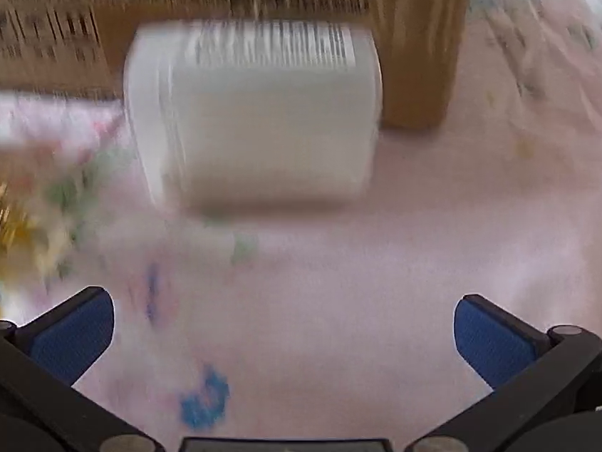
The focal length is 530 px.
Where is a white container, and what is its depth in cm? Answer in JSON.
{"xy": [241, 113], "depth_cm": 16.9}
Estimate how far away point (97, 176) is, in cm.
21.6
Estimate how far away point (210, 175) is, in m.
0.19
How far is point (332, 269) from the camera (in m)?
0.18
